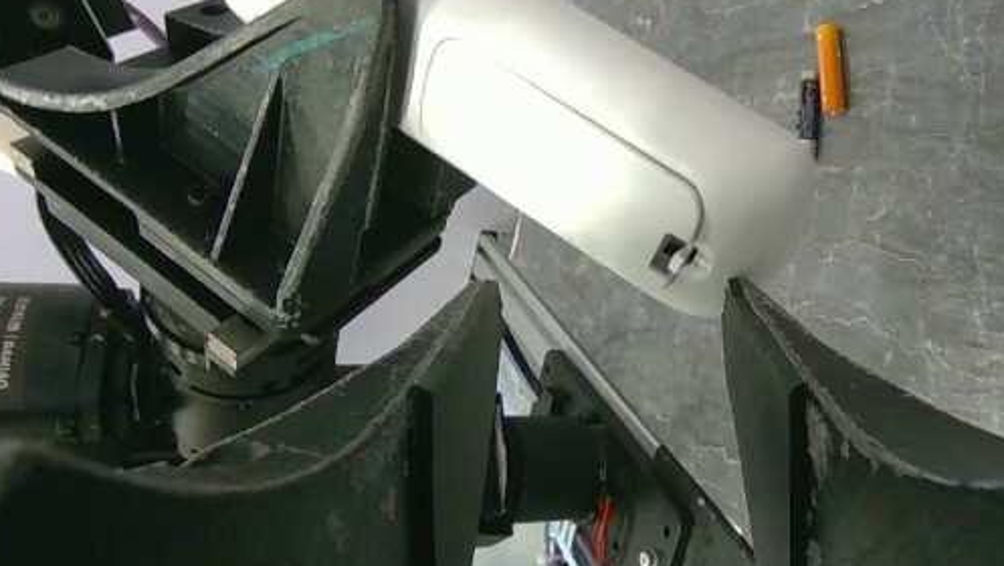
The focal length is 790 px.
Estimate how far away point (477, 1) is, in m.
0.147
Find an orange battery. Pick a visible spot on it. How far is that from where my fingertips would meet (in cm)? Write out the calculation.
Where the fingertips would meet: pixel (608, 300), depth ≈ 14.9 cm
Orange battery: pixel (829, 35), depth ≈ 36.5 cm
Forward = object depth - fingertip depth = 36.5 - 14.9 = 21.6 cm
Right of the fingertips ≈ 9.9 cm
Down from the fingertips ≈ -9.6 cm
Straight-line distance = √(forward² + right² + down²) = √(21.6² + 9.9² + (-9.6)²) = 25.6 cm
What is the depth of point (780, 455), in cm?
9.9
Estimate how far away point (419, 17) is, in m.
0.149
